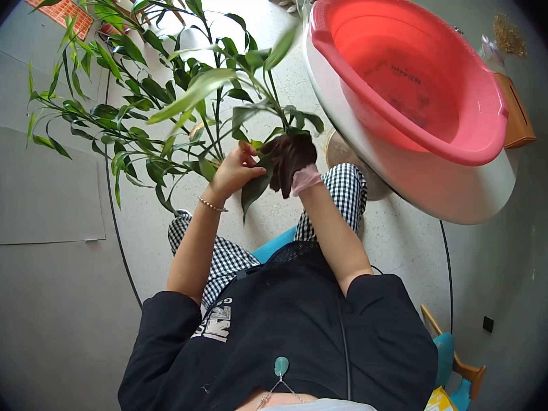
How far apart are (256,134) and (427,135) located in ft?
3.543

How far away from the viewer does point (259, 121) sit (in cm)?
115.0

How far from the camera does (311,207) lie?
0.411 m

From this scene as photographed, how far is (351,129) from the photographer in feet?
1.054

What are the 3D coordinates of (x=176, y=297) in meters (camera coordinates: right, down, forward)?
(-0.163, 0.154, 0.301)

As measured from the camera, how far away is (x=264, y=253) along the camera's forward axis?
0.639 metres

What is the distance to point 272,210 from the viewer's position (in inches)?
42.92

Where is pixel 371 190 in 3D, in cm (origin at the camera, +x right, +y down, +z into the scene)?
(51.5, -8.1, 102.6)

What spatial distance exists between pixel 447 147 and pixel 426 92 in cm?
22.2

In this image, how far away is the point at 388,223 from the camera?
1020 mm

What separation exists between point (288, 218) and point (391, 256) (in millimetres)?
613

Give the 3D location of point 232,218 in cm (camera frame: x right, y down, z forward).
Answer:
(-22.2, 7.1, 112.3)

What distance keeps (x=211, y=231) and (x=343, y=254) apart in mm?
245

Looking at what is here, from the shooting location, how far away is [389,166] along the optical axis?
0.312m

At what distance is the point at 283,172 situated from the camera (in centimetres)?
44.2

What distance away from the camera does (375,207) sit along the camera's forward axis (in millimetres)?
1034
